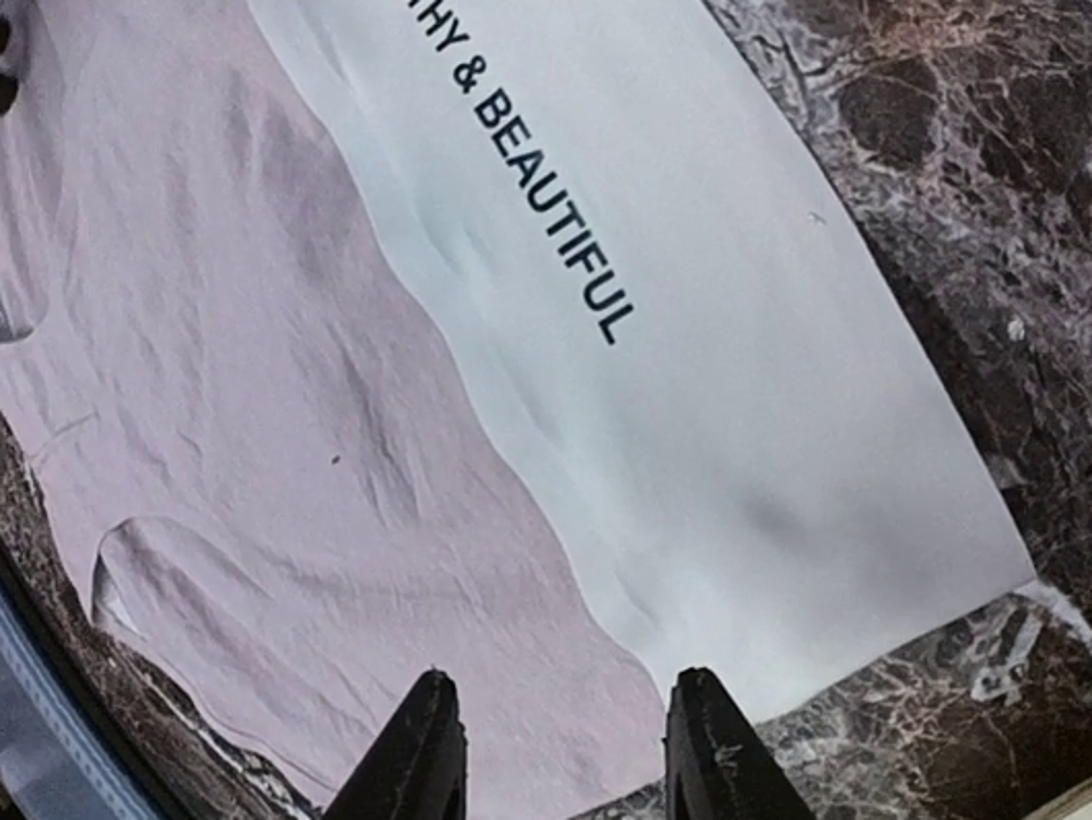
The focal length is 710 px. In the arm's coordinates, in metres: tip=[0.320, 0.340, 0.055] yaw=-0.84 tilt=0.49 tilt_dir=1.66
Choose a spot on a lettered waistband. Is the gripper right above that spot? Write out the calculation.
Lettered waistband: at (643, 293)
Spot straight below the gripper: (648, 610)
Offset right in the image ≈ -0.001 m
Offset up in the image ≈ 0.062 m
Image right, in the arm's axes = (cos(yaw), sin(yaw)) = (cos(-0.84), sin(-0.84)) = (0.667, -0.745)
Image up, in the arm's axes = (-sin(yaw), cos(yaw)) = (0.745, 0.667)
Move = offset right × image right + offset up × image up = -0.001 × (0.667, -0.745) + 0.062 × (0.745, 0.667) = (0.046, 0.042) m
New position = tip + move = (0.320, 0.340) + (0.046, 0.042) = (0.366, 0.382) m
Length of the move = √(0.046² + 0.042²) = 0.062 m
Lined up (within 0.02 m)? 0.062 ≥ 0.02, so no
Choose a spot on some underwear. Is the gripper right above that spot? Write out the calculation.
Underwear: at (231, 355)
Spot straight below the gripper: (648, 610)
Offset right in the image ≈ -0.107 m
Offset up in the image ≈ 0.046 m
Image right, in the arm's axes = (cos(yaw), sin(yaw)) = (cos(-0.84), sin(-0.84)) = (0.667, -0.745)
Image up, in the arm's axes = (-sin(yaw), cos(yaw)) = (0.745, 0.667)
Move = offset right × image right + offset up × image up = -0.107 × (0.667, -0.745) + 0.046 × (0.745, 0.667) = (-0.037, 0.110) m
New position = tip + move = (0.320, 0.340) + (-0.037, 0.110) = (0.283, 0.450) m
Length of the move = √((-0.037)² + 0.110²) = 0.116 m
Lined up (within 0.02 m)? 0.116 ≥ 0.02, so no
